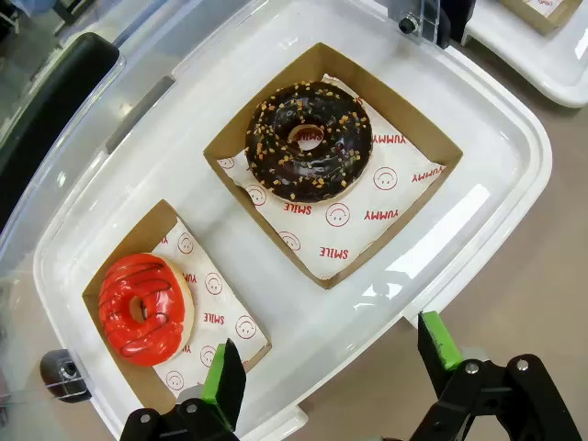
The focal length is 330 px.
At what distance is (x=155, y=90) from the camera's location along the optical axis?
0.294 metres

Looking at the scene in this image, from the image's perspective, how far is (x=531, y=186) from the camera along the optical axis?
0.638 feet

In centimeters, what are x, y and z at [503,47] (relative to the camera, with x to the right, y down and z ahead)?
(17.5, -14.7, 20.8)

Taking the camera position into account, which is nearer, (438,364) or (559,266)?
(438,364)

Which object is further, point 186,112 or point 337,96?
point 186,112

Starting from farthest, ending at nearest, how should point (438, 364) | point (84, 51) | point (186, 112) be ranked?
point (186, 112) → point (438, 364) → point (84, 51)

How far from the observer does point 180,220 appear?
0.811ft

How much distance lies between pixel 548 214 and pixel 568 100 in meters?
0.098

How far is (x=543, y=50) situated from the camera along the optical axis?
21.3 centimetres

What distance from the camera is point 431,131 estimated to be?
0.211m

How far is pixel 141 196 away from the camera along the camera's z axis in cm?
29.2

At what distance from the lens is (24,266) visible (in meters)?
0.318

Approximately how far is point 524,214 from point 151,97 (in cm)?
34.0

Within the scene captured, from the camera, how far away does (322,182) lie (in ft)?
0.714

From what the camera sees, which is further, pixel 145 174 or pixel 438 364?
pixel 145 174

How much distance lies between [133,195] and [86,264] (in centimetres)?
9.1

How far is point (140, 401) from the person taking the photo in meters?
0.241

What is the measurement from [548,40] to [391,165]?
217 mm

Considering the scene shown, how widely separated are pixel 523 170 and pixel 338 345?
0.189 metres

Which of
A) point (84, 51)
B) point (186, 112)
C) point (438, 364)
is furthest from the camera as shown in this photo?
point (186, 112)

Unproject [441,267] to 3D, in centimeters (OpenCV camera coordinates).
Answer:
(10.2, 2.9, 21.1)

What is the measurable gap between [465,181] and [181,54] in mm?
281

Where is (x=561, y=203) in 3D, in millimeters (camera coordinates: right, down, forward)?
(218, -17, 207)
